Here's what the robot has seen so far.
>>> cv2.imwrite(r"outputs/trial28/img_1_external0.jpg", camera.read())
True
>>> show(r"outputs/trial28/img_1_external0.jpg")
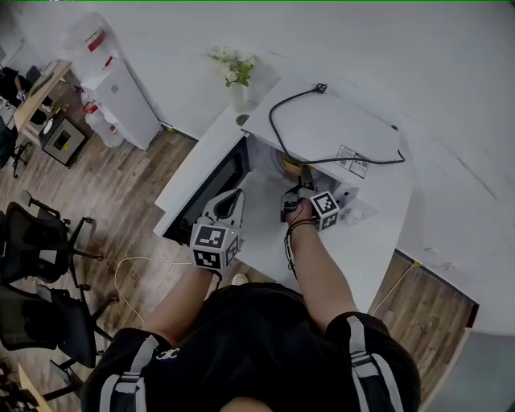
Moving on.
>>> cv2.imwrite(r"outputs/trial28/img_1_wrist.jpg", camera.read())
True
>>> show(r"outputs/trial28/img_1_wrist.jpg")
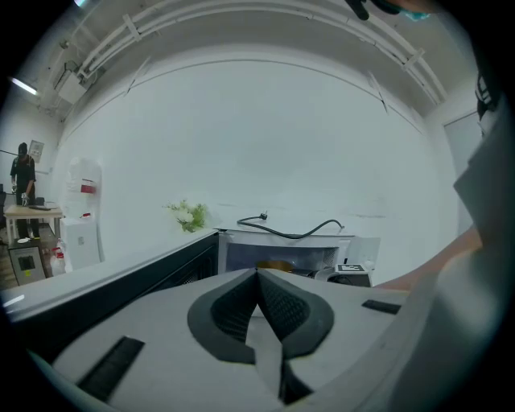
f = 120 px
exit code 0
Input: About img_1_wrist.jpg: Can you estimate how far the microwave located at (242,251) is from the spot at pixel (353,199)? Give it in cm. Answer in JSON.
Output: {"result_cm": 68.5}
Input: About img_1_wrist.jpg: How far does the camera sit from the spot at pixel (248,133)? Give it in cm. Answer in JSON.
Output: {"result_cm": 61.0}
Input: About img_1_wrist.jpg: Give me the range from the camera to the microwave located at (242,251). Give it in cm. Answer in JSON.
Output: {"result_cm": 53.7}
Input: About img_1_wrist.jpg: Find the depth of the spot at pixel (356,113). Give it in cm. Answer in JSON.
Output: {"result_cm": 63.0}
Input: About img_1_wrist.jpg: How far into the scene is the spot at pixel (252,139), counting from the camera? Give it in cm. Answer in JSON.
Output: {"result_cm": 61.0}
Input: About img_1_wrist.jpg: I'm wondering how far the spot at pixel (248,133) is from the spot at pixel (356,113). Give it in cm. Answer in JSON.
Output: {"result_cm": 84.4}
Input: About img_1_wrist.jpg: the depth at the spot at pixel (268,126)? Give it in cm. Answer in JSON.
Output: {"result_cm": 61.3}
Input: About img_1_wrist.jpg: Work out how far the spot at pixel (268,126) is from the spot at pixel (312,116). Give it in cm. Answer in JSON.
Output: {"result_cm": 29.2}
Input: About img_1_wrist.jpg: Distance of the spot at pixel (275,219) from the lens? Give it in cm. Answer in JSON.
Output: {"result_cm": 59.5}
